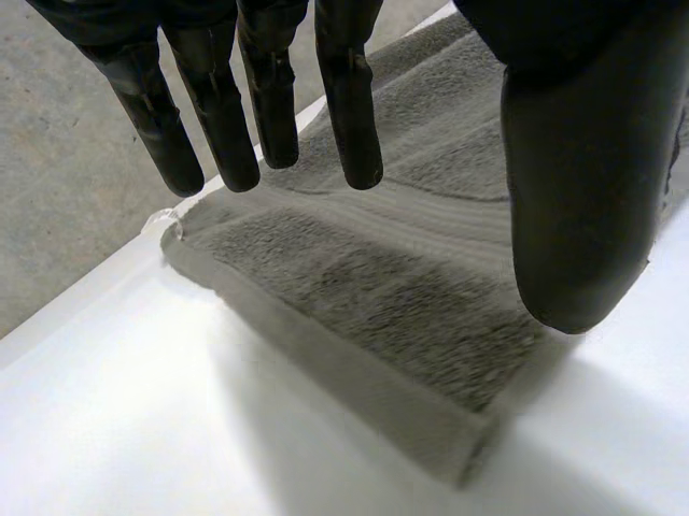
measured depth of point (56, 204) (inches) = 20.6
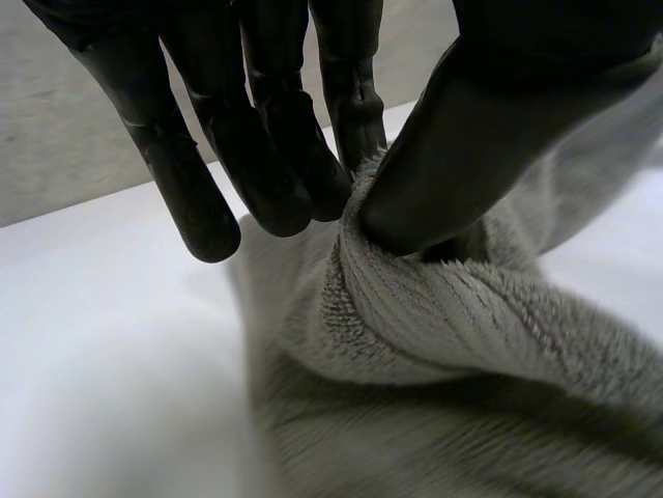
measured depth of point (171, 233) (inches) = 16.9
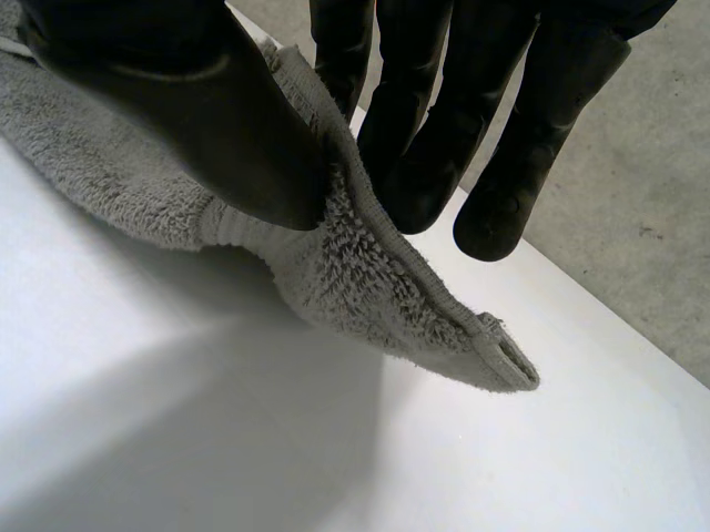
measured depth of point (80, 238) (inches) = 7.0
